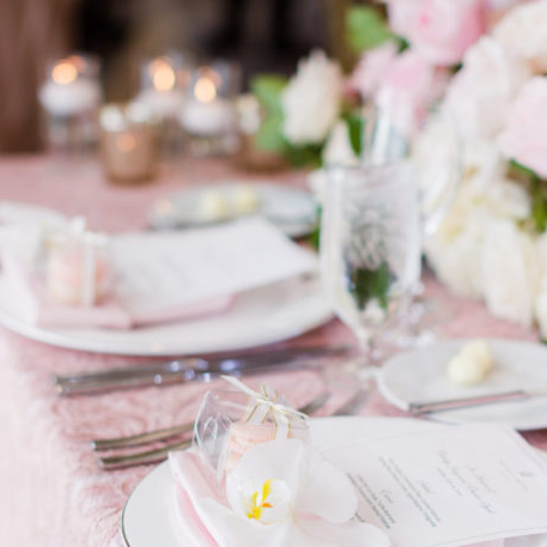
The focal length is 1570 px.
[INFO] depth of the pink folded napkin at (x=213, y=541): 94.7 cm
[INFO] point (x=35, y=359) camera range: 134.4 cm
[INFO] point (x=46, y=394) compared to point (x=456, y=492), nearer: point (x=456, y=492)
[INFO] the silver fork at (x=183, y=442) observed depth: 115.8 cm
